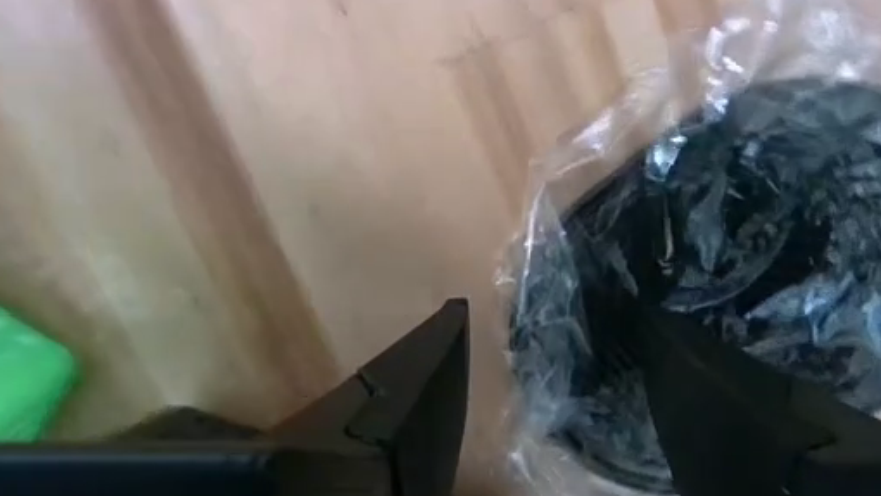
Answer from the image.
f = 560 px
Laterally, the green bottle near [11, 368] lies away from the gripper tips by 12.6 cm to the left.
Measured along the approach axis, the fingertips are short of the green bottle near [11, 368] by 1.5 cm.
